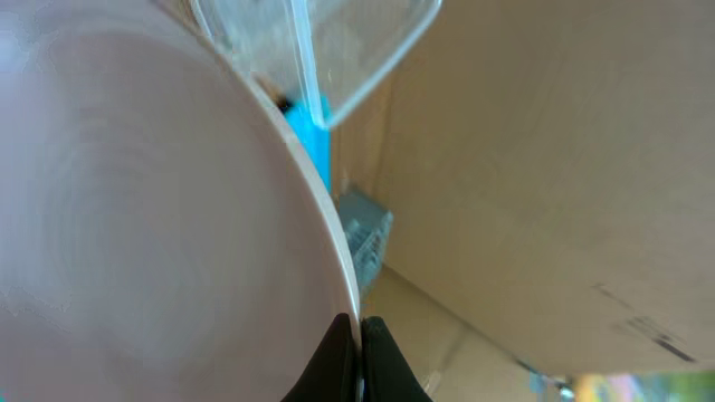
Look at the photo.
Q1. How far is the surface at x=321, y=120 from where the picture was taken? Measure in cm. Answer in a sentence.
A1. From the lens, the surface at x=321, y=120 is about 26.5 cm away.

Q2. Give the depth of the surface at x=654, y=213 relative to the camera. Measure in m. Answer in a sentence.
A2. Seen from the camera, the surface at x=654, y=213 lies at a depth of 0.526 m.

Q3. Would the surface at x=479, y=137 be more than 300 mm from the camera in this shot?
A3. Yes.

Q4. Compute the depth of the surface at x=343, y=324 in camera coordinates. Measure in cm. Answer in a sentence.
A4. In camera coordinates, the surface at x=343, y=324 has a depth of 8.4 cm.

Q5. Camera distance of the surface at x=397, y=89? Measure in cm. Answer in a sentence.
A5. The surface at x=397, y=89 appears at a camera distance of 67.6 cm.

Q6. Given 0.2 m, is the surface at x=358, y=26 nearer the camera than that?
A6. No.

